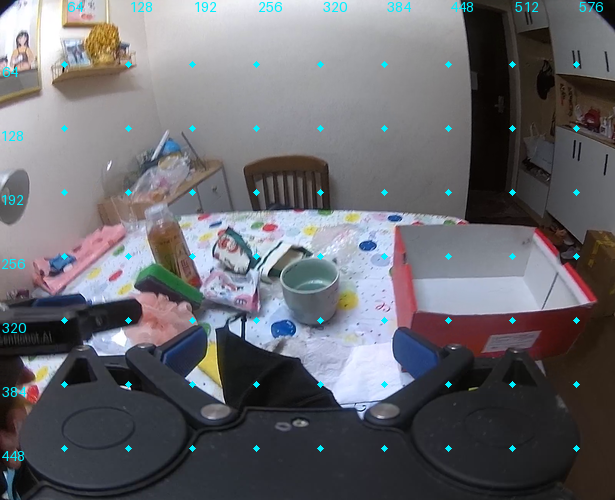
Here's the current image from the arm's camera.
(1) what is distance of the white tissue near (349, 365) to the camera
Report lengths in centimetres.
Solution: 35.3 centimeters
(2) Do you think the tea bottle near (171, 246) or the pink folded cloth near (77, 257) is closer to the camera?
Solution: the tea bottle
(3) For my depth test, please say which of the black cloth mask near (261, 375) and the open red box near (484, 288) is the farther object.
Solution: the open red box
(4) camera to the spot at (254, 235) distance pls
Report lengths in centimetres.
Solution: 71.4 centimeters
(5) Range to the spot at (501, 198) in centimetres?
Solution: 249.0 centimeters
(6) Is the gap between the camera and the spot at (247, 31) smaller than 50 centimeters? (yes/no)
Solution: no
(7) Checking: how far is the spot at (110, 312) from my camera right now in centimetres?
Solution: 14.9 centimeters
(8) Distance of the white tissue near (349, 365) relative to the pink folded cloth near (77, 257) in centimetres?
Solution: 94.6 centimeters
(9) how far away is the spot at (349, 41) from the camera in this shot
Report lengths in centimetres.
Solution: 99.8 centimeters
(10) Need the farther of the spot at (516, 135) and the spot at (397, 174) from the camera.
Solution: the spot at (516, 135)
